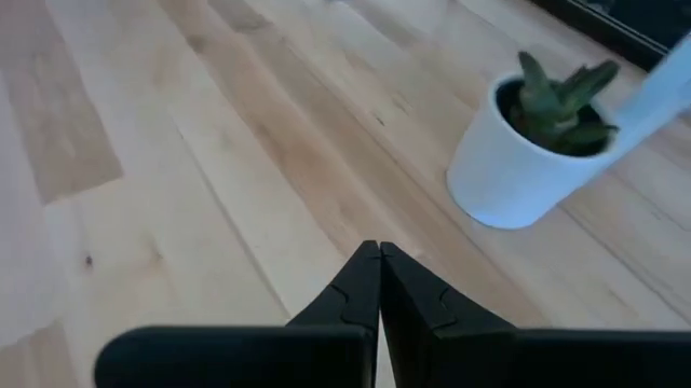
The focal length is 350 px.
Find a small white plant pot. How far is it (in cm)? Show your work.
Location: (510, 178)
Edges: (469, 128), (567, 195)
Apparent size = √((567 − 469)² + (195 − 128)²) = 119 px
True size ≈ 6.7 cm
Depth = focal length × true size / apparent size = 350 × 6.7 / 119 = 19.7 cm
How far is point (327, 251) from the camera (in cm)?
20.9
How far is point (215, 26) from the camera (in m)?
0.32
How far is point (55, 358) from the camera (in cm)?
16.2
